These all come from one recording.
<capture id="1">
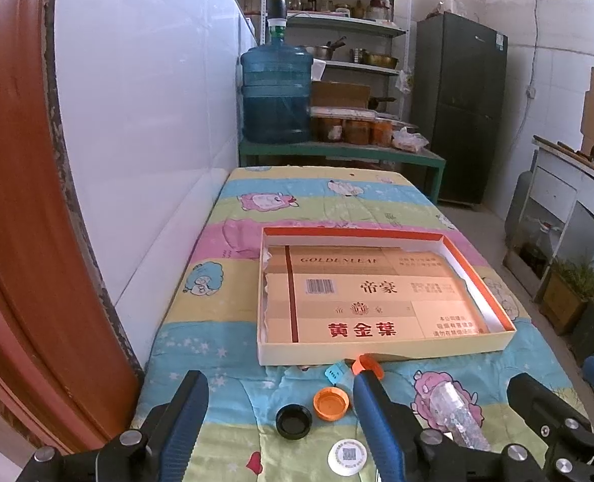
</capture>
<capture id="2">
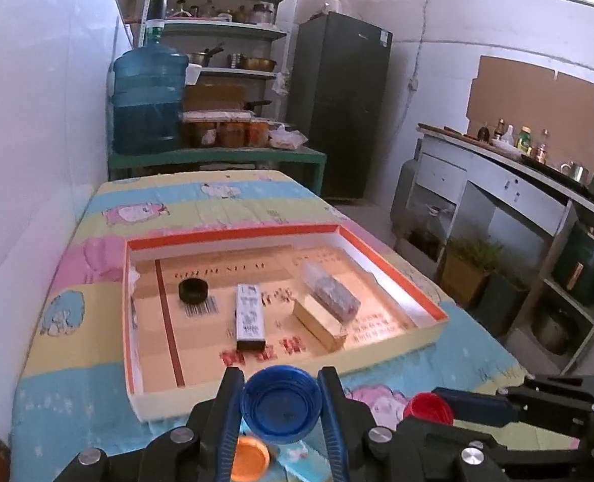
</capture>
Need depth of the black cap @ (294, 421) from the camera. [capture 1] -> 22.4 cm
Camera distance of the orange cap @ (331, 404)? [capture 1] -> 24.2 cm
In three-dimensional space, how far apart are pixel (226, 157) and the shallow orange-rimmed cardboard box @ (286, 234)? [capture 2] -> 73.3 cm
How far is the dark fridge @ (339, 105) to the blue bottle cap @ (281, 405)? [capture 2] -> 226.4 cm
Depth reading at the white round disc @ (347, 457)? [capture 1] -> 19.2 cm
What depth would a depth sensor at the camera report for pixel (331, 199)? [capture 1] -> 66.5 cm
